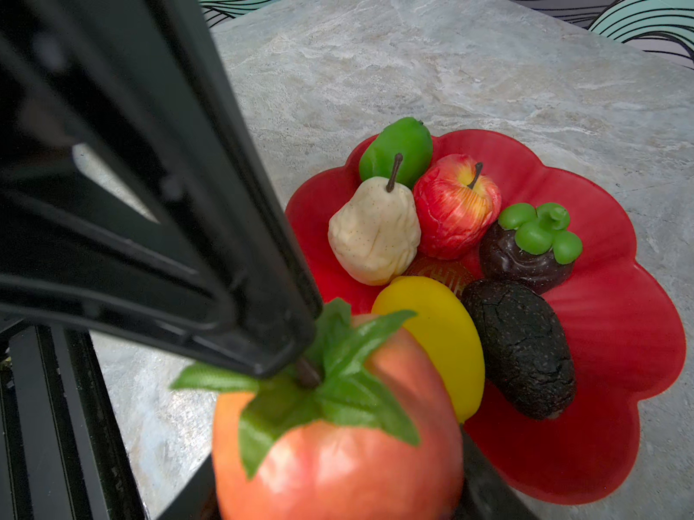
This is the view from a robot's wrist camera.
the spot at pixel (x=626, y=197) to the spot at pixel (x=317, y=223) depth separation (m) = 0.044
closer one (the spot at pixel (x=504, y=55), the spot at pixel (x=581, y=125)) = spot at pixel (x=581, y=125)
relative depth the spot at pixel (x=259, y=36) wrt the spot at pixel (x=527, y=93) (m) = 0.099
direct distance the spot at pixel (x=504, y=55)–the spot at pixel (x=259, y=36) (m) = 0.372
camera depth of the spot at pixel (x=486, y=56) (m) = 0.411
